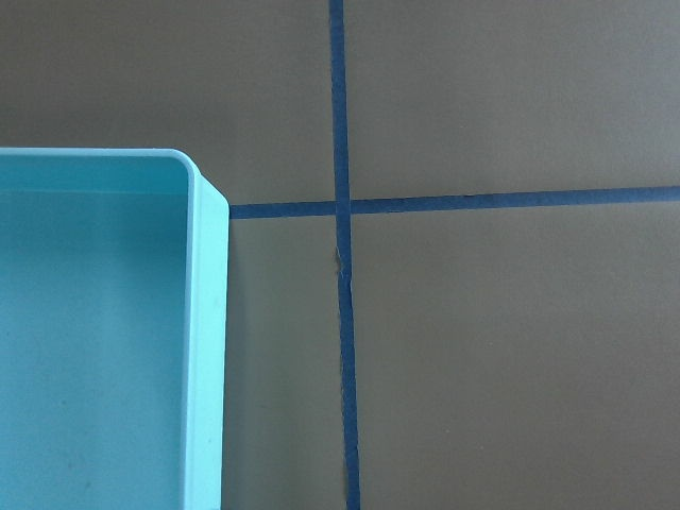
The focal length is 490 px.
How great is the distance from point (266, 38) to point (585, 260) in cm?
28.3

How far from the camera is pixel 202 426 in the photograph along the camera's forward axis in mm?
295

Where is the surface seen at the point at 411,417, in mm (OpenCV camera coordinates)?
(51, 118, 353)

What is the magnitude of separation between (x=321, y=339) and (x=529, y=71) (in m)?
0.246

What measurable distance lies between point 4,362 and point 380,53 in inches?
14.00

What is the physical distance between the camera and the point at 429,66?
0.358 meters

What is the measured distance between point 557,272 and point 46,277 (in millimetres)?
370

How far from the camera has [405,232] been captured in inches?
14.03

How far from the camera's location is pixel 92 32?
364 mm

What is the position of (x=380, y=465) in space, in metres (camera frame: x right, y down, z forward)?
(0.028, 0.153, 0.353)

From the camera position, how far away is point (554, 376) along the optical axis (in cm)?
35.2

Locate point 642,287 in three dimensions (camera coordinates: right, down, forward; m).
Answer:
(0.216, 0.024, 0.352)

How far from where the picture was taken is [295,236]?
0.358m

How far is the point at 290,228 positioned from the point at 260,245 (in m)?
0.025

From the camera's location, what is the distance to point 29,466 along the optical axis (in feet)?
1.164

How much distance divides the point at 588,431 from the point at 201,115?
0.361 m

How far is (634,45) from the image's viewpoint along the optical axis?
35.6 cm

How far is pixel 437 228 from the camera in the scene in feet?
1.167
